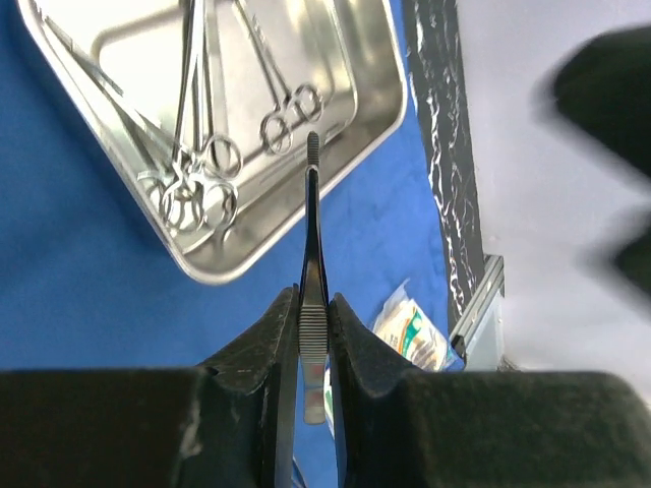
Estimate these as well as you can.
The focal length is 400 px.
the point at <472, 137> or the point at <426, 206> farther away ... the point at <472, 137>
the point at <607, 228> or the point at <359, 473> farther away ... the point at <607, 228>
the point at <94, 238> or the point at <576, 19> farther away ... the point at <576, 19>
